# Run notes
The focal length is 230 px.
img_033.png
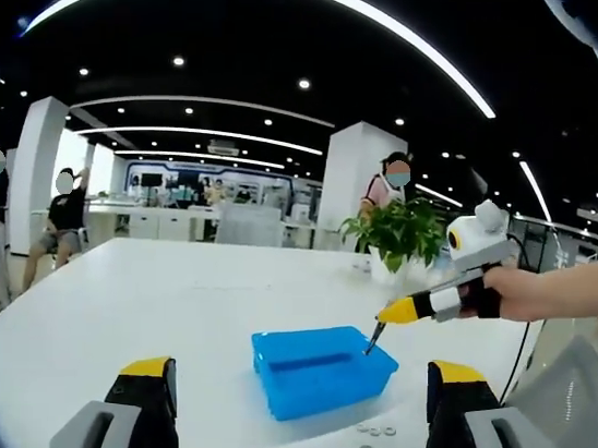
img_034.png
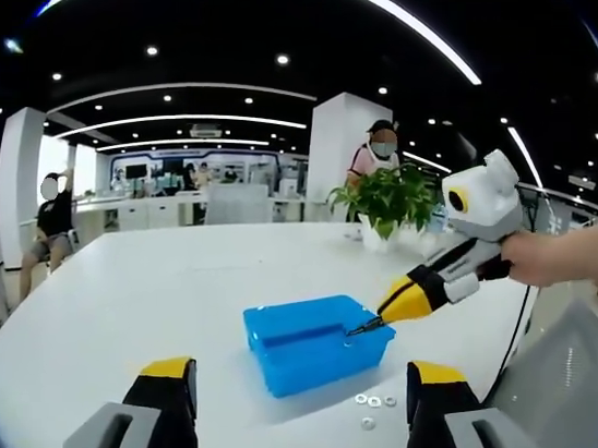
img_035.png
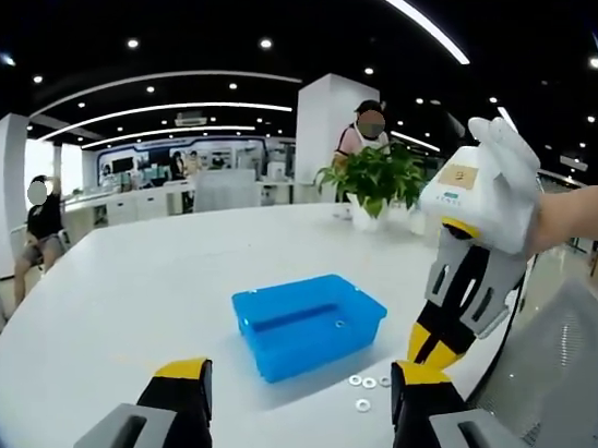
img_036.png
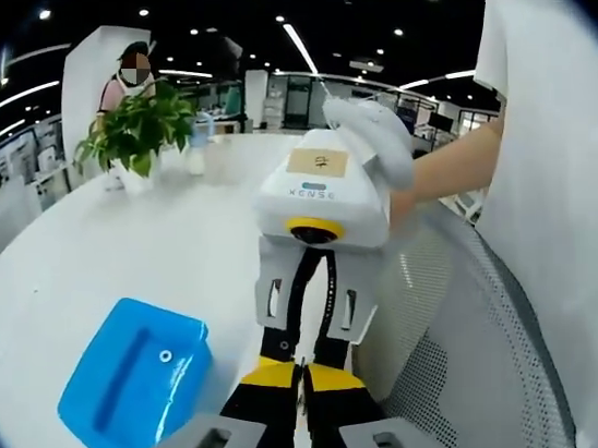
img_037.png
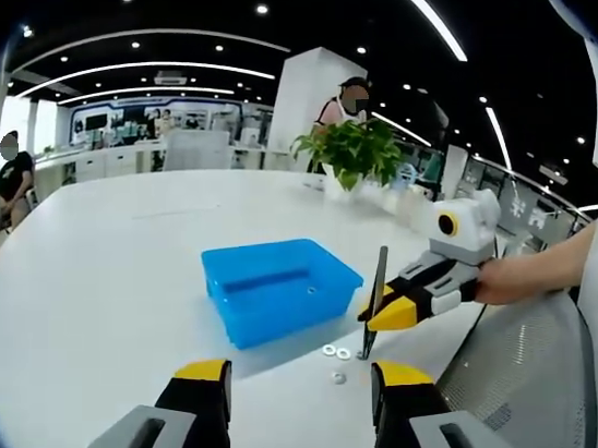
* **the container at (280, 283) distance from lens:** 317 mm
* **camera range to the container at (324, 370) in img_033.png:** 287 mm
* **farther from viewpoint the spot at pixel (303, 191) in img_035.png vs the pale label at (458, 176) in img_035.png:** The spot at pixel (303, 191) in img_035.png
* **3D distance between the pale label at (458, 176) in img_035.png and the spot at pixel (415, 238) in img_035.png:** 736 mm
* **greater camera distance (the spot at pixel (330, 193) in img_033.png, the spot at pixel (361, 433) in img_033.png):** The spot at pixel (330, 193) in img_033.png
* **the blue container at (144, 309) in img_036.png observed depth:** 199 mm
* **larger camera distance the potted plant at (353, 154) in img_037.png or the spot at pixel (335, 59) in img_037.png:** The spot at pixel (335, 59) in img_037.png
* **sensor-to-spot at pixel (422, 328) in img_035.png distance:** 163 mm
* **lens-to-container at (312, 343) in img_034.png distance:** 295 mm
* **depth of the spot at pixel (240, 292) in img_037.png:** 282 mm
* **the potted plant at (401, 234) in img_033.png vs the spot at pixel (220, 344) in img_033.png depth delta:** 368 mm
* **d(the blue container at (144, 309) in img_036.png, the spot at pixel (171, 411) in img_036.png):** 123 mm
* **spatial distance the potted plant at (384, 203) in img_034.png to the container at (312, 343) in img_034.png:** 570 mm
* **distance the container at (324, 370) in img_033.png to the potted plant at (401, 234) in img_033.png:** 523 mm
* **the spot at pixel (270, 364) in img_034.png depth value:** 191 mm
